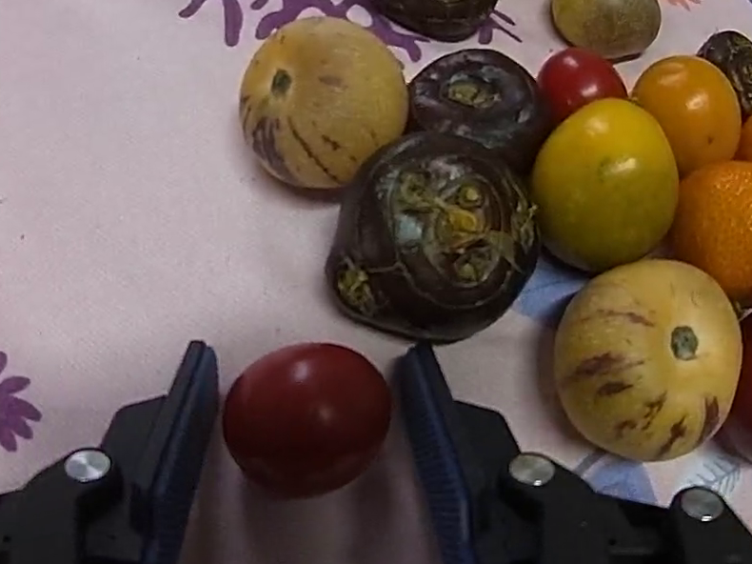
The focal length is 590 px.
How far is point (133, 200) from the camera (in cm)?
14.5
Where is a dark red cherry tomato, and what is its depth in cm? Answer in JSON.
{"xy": [309, 413], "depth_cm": 9.8}
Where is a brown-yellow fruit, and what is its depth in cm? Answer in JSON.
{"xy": [320, 91], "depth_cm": 12.6}
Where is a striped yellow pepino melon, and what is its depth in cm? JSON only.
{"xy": [648, 341], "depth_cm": 9.9}
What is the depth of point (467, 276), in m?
0.117
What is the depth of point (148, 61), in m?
0.170
